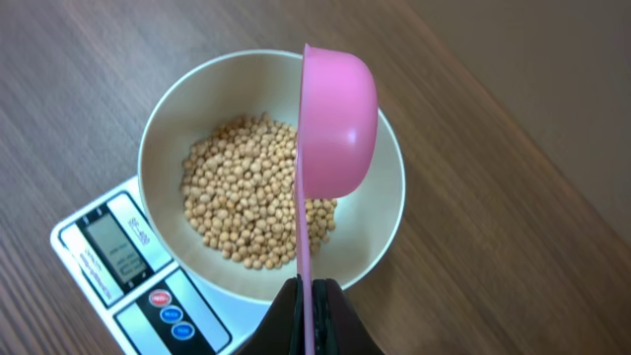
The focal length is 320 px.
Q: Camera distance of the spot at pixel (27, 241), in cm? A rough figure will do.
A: 24cm.
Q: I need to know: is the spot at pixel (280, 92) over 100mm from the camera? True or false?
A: True.
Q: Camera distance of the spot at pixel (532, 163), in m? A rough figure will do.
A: 0.40m.
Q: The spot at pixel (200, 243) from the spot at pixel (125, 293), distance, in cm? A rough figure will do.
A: 7cm.
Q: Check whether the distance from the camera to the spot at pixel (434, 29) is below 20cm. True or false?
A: False.
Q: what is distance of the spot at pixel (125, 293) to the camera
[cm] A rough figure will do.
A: 23cm.
